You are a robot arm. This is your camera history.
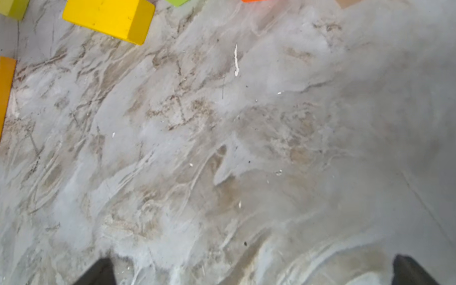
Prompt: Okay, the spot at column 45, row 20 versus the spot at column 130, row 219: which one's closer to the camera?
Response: That's the spot at column 130, row 219.

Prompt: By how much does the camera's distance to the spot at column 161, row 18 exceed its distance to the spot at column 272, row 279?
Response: It's 62mm farther away.

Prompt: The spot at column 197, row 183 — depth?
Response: About 208mm.

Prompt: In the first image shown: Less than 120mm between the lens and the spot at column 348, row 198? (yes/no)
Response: no

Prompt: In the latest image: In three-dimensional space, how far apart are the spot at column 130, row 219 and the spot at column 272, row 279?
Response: 106mm or so.

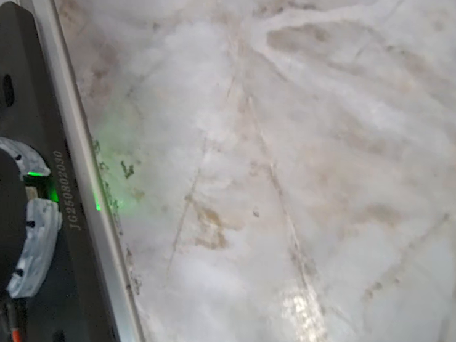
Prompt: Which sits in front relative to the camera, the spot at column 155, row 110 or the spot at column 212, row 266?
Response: The spot at column 212, row 266 is the nearer one.

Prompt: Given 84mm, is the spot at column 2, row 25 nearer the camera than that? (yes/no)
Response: no

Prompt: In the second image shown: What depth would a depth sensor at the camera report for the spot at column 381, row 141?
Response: Close to 115mm.

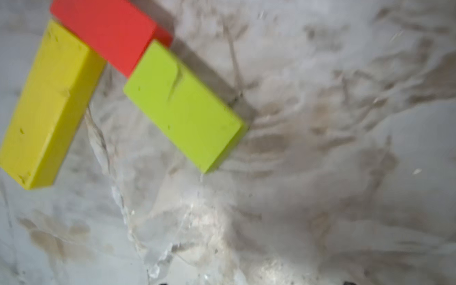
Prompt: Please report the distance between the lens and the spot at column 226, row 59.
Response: Estimated at 127mm.

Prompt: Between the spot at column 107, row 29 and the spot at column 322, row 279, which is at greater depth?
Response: It would be the spot at column 107, row 29.

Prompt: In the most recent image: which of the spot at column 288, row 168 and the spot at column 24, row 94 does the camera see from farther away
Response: That's the spot at column 24, row 94.

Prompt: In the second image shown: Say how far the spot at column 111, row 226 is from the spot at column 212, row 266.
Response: Looks like 48mm.

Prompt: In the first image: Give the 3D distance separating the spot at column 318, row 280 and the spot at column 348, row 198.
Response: It comes to 38mm.

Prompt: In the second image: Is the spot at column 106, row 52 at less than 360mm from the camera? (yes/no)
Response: yes

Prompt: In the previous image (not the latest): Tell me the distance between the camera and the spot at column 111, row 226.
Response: Maybe 162mm.

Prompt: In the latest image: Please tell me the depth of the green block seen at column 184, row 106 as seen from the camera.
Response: The green block seen at column 184, row 106 sits about 118mm away.

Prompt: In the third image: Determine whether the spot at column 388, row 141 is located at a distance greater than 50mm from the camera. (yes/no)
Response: yes

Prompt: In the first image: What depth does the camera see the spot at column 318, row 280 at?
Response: 165mm or so.

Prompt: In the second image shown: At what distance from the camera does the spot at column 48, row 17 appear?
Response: 207mm from the camera.

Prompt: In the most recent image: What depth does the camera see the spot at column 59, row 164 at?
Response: I'd estimate 161mm.

